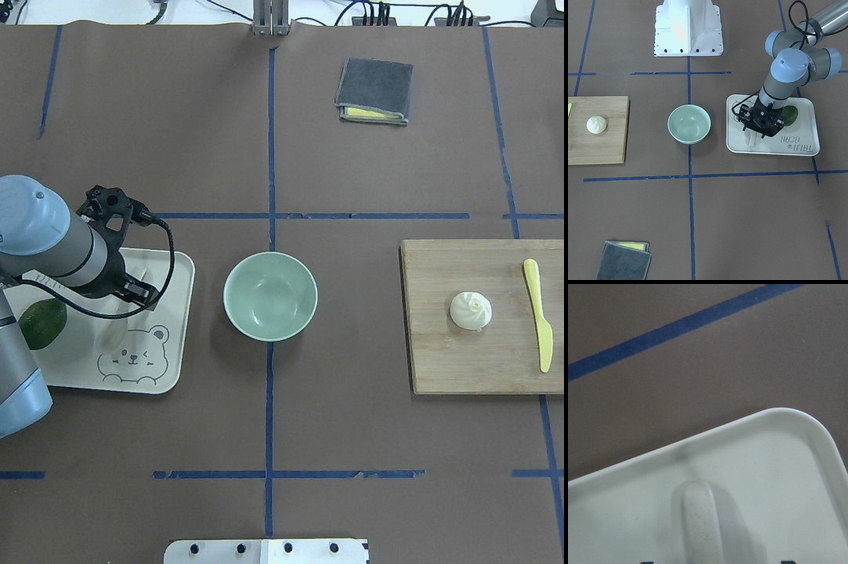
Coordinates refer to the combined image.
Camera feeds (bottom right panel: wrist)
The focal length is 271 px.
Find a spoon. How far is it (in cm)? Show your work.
Location: (700, 529)
Edges: (683, 526), (718, 521)
Size in pixels = √((718 − 683)² + (526 − 521)²) = 35 px
Real size ≈ 2.1 cm
Distance from the camera = focal length × real size / size in pixels = 271 × 2.1 / 35 = 16.3 cm
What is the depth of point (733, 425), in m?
0.158
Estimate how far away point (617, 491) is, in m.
0.159
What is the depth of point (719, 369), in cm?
17.1
